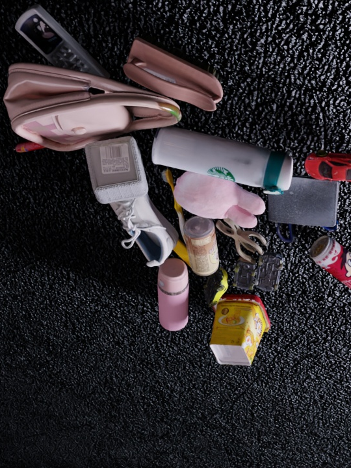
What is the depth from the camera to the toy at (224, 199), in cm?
103.9
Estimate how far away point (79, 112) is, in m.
0.837
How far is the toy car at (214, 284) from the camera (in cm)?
124.0
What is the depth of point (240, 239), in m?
1.110
